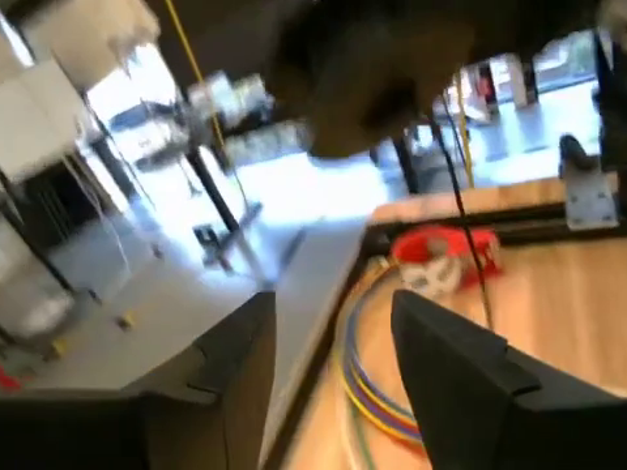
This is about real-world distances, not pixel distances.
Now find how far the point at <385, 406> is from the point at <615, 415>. About 43.7 centimetres
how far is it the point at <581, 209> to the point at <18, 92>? About 416.9 centimetres
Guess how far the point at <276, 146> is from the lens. About 384.5 centimetres
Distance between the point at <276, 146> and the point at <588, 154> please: About 336.7 centimetres
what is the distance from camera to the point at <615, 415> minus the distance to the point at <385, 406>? About -40.3 centimetres
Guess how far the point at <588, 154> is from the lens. About 63.4 centimetres
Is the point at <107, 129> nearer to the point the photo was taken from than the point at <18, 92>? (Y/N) N
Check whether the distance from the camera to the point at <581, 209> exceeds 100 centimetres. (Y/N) N
